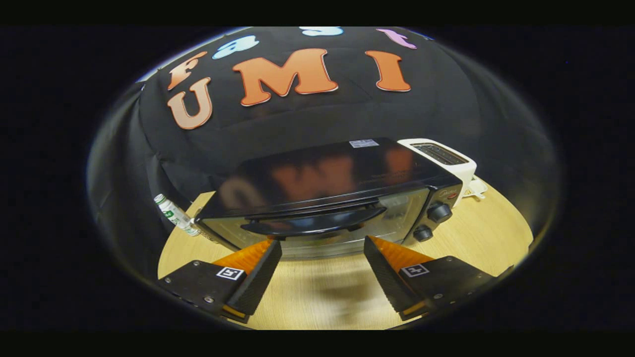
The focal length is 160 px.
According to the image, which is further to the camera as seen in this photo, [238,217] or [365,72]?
[365,72]

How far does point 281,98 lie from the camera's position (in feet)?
1.681

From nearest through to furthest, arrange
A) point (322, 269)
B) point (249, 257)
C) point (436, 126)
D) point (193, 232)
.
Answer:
point (249, 257) → point (322, 269) → point (193, 232) → point (436, 126)

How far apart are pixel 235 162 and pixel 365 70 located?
721mm

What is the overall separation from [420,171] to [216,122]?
740 mm

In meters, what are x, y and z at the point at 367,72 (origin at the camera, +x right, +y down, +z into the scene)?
(0.168, -0.481, 0.447)

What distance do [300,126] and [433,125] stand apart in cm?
60.4

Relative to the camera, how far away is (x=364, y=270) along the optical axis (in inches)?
10.18

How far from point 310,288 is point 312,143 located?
0.577 metres

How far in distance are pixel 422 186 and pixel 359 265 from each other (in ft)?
0.694

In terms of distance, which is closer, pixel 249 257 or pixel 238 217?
pixel 249 257

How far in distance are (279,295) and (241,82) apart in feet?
2.476

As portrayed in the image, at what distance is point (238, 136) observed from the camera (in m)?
0.599

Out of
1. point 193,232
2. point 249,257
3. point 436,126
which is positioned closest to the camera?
point 249,257

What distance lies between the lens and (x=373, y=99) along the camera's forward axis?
521 millimetres

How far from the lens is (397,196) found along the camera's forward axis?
0.160 meters

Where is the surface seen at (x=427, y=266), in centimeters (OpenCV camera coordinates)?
(6.5, 5.7, 7.2)

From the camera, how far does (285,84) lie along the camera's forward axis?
0.474 metres

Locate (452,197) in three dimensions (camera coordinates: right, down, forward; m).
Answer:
(0.173, 0.019, 0.164)

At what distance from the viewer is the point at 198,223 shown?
169 millimetres

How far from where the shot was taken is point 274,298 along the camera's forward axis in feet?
0.735

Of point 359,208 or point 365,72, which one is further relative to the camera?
point 365,72

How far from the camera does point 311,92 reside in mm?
502
